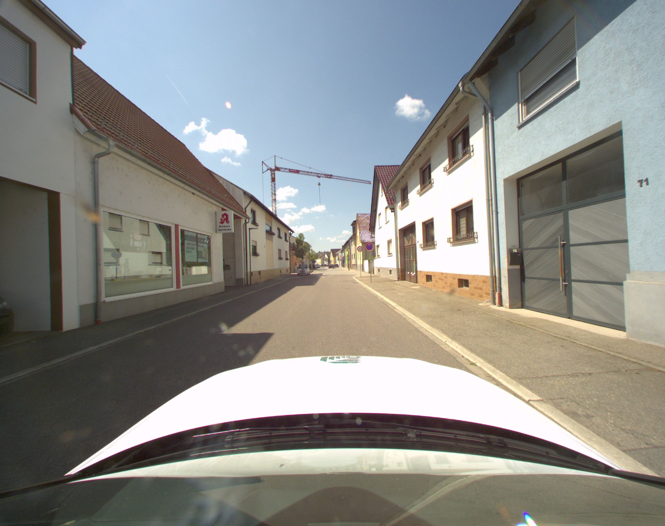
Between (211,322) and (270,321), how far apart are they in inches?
68.2

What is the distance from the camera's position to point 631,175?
4.03m

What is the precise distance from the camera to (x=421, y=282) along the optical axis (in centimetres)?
1355

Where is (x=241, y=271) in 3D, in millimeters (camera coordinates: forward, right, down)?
(18544, -7111, 750)

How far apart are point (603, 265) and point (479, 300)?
373cm

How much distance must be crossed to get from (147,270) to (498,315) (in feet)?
38.3

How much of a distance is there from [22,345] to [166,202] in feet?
21.4

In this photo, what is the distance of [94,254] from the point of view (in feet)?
22.6

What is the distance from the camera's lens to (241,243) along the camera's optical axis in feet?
60.9

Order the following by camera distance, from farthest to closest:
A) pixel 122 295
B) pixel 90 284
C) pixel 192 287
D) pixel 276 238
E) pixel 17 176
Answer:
pixel 276 238 → pixel 192 287 → pixel 122 295 → pixel 90 284 → pixel 17 176

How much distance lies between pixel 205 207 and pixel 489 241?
13.1m

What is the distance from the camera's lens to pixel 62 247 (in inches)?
242

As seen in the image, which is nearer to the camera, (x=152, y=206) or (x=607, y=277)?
(x=607, y=277)

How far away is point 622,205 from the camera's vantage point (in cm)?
416

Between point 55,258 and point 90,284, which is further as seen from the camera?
point 90,284

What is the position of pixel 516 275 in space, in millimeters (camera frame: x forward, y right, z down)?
(6919, 4975, 378)

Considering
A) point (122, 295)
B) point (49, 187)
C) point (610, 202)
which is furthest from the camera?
point (122, 295)

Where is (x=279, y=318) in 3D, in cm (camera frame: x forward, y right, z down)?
(700, -164, 159)

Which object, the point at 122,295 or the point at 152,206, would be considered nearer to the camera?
the point at 122,295

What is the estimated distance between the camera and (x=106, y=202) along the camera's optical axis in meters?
7.38

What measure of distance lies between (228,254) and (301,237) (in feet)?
47.7

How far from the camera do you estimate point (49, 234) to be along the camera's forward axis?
615cm

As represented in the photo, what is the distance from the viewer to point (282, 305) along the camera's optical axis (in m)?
9.24
